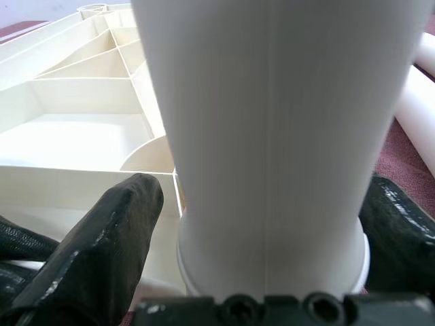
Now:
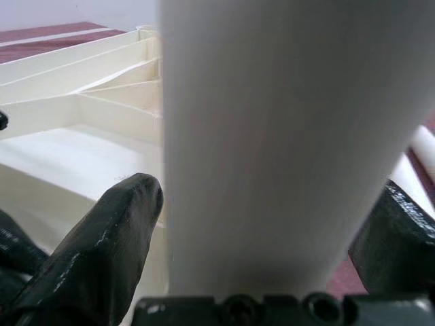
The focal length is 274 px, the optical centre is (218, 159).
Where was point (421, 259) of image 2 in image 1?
on the gripper
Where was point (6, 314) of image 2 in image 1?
on the gripper
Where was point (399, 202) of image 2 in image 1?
on the gripper
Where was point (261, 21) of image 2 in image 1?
out of view
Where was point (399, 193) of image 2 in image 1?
on the gripper
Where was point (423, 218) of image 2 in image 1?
on the gripper
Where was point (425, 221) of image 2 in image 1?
on the gripper
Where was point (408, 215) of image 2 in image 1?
on the gripper
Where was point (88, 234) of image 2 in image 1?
on the gripper
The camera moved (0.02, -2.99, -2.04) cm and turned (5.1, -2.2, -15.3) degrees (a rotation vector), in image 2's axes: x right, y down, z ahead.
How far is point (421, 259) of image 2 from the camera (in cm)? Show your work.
Match in image 1: it moves with the camera, so can't triangulate
Depth by eye ≈ 6.0 cm
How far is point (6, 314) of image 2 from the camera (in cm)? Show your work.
Match in image 1: it moves with the camera, so can't triangulate
Depth by eye ≈ 5.0 cm
